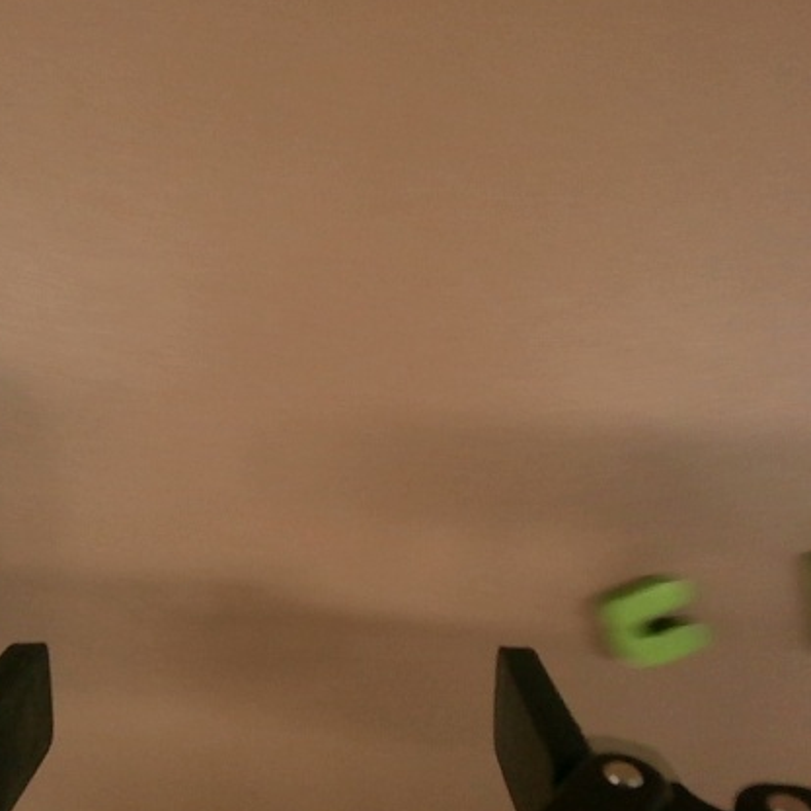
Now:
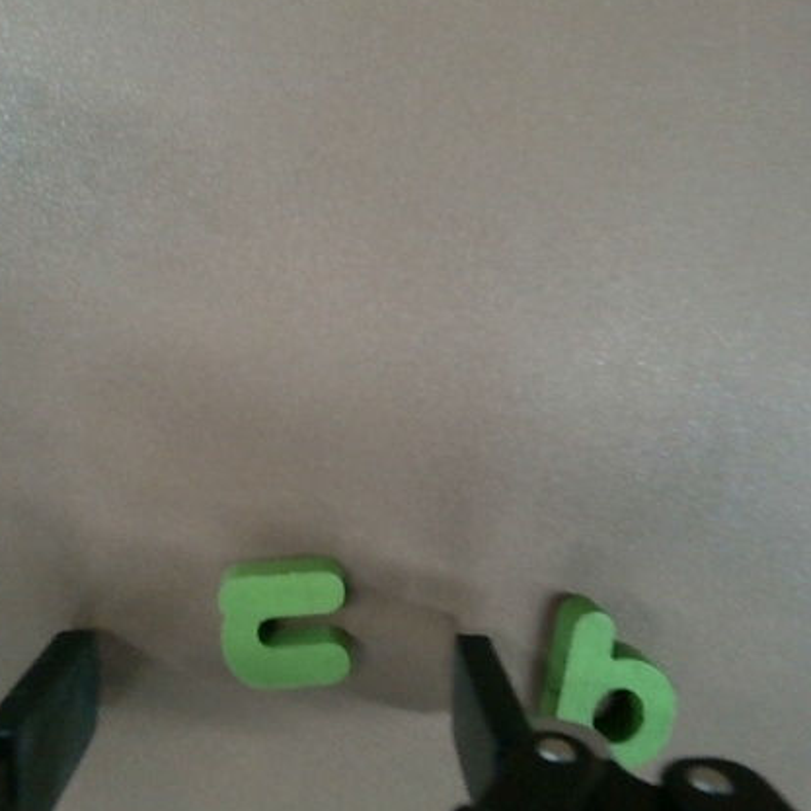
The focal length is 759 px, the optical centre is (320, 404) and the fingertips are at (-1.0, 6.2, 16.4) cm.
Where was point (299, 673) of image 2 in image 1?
[680, 647]
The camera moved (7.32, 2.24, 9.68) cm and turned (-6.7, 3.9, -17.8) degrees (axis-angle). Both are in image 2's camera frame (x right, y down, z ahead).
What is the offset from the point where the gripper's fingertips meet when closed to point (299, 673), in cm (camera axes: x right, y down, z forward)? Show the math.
Same point in image 1: (680, 647)
Lens distortion: small
With the camera's turn undone = (680, 647) rotated by (6.7, -3.9, 17.8) degrees = (536, 632)
Disparity in x = 536 - 299 = 237 px
Pixels from centre = 536 - 320 = 216 px
Depth = (focal length · move right - pixels from centre · move ahead) / disparity = (759 · 7.32 - 216 · 9.68) / 237 = (5555.88 - 2090.88) / 237 = 3465 / 237 = 14.6 cm
Right of the camera = (x - centre x) · depth / focal length = (299 - 320) · 14.6 / 759 = -0.4 cm
Down from the camera = (y - centre y) · depth / focal length = (673 - 404) · 14.6 / 759 = 5.2 cm
Offset = (right, down, depth) - fingertips = (-0.4, 5.2, 14.6) - (-1.0, 6.2, 16.4) = (0.6, -1.0, -1.8) cm
Between the fingers? maybe
